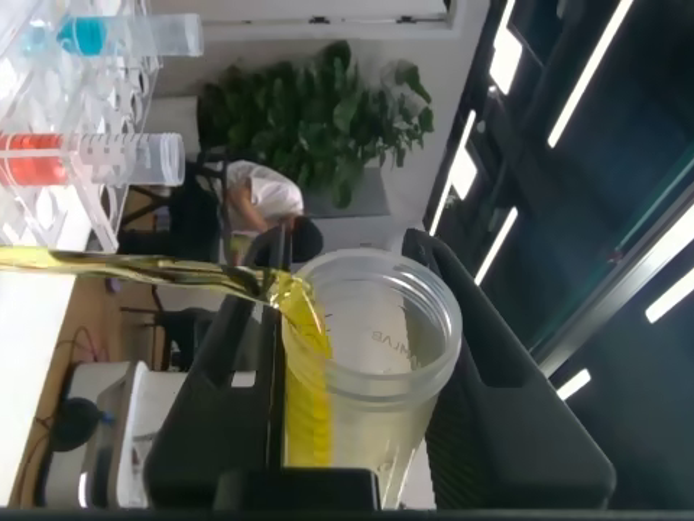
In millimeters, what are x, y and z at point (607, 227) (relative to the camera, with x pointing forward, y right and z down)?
(3644, 1936, -242)

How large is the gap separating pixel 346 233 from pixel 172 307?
1326mm

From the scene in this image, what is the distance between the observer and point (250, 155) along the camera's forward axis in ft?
8.996

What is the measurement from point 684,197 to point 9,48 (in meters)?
3.281

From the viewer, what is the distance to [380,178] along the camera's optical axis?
11.898ft

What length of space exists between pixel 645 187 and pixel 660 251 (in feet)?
1.685

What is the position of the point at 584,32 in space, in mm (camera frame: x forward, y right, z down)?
(3524, 1711, -1645)

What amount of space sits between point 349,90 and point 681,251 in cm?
223.4

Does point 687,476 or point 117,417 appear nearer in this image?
point 117,417

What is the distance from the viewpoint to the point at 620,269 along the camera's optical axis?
3299 mm

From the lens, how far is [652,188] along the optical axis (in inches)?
126.75

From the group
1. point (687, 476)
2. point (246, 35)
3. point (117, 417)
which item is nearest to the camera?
point (117, 417)

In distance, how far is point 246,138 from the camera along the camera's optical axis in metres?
2.713

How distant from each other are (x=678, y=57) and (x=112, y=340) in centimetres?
359.5

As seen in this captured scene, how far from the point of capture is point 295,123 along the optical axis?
2689 mm

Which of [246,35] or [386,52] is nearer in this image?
[246,35]

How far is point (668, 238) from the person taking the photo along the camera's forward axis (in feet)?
9.585

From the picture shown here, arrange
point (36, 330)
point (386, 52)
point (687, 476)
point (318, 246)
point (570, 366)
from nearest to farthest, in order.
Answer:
point (36, 330) → point (318, 246) → point (386, 52) → point (687, 476) → point (570, 366)

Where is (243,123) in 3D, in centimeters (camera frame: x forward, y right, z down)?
(266.6, -59.7, -78.5)

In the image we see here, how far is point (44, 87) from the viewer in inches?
13.15

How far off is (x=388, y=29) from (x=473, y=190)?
2.887 meters

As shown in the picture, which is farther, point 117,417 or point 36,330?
point 117,417

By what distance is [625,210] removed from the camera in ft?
11.373
